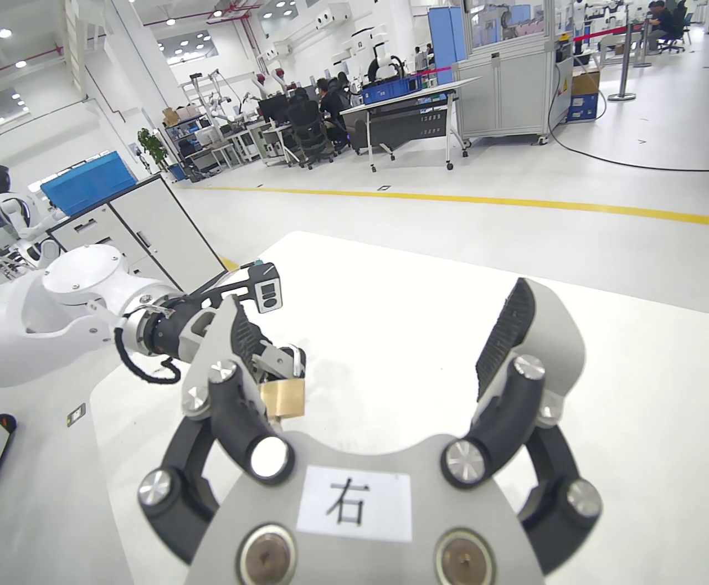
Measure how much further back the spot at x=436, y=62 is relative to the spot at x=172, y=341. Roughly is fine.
5.7 m.
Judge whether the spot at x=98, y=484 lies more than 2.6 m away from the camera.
No.
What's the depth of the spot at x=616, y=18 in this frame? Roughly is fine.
3.5 m.
